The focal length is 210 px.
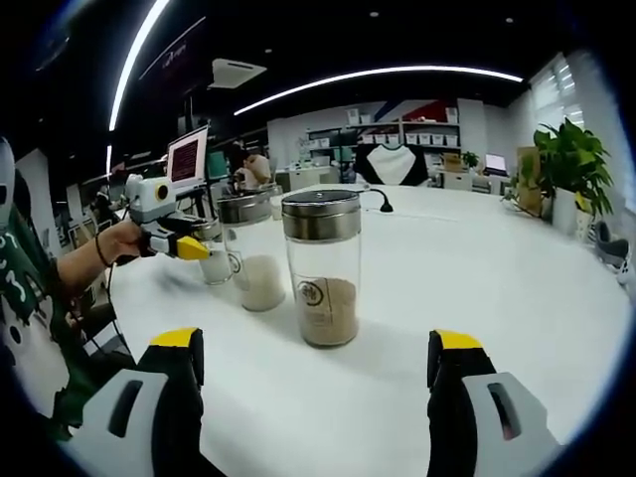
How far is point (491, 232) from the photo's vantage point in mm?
350

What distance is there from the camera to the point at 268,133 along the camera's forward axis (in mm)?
5992

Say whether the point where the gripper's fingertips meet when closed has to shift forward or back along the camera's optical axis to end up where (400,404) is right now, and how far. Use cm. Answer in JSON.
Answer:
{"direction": "back", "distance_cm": 2.9}

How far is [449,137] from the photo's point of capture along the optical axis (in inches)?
140.11

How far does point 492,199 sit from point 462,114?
14.484 ft

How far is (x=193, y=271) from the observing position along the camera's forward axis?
0.306m

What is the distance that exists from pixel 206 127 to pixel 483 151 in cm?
503.6

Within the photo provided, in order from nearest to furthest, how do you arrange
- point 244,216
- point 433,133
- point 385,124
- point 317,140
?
point 244,216 < point 433,133 < point 385,124 < point 317,140

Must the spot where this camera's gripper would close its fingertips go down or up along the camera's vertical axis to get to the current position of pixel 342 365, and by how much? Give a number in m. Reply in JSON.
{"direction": "down", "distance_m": 0.044}

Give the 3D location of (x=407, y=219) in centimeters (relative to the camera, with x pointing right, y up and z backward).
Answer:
(22.3, 4.7, -47.6)

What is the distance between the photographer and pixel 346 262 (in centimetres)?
13.5

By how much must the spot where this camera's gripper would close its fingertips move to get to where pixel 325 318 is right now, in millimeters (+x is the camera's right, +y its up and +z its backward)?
(-5, -5, -21)

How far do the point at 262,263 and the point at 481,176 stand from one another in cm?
292.2

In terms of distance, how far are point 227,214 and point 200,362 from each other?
0.131 meters

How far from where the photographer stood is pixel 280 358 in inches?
5.97

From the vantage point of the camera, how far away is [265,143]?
19.572 feet

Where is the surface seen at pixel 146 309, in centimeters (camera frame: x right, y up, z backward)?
(-23.3, -9.8, -20.5)

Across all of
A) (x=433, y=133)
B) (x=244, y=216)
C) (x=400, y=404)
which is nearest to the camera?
(x=400, y=404)

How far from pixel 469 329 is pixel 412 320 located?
6.1 centimetres

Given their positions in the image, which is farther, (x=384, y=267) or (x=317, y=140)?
(x=317, y=140)

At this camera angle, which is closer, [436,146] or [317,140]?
[436,146]

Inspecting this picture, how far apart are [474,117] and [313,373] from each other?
5.385m

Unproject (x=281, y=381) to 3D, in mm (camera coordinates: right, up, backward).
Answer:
(-26, -108, -130)

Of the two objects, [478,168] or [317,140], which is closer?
[478,168]

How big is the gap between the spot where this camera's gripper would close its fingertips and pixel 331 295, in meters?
0.021

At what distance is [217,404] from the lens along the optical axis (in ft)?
0.340

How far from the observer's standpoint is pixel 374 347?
0.506 feet
